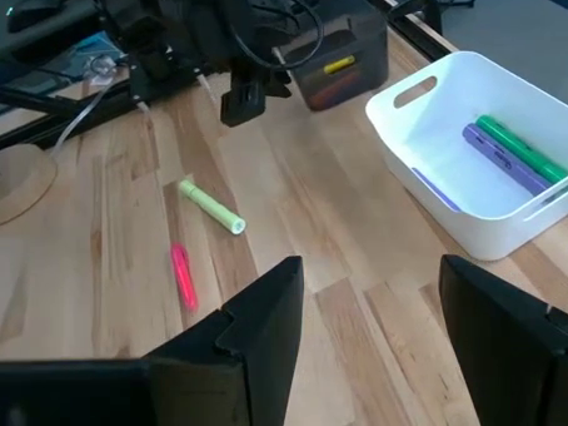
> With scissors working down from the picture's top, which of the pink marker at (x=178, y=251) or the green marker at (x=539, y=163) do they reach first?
the green marker
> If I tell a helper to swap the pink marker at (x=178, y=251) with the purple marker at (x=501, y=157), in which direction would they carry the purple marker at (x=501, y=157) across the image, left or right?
left
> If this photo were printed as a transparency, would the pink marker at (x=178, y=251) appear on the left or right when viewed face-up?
left
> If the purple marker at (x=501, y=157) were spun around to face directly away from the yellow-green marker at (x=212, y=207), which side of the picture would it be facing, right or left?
right
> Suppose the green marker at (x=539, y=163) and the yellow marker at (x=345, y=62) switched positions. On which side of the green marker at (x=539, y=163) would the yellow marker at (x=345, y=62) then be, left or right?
right
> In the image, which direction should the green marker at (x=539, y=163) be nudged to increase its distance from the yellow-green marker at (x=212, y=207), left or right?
right
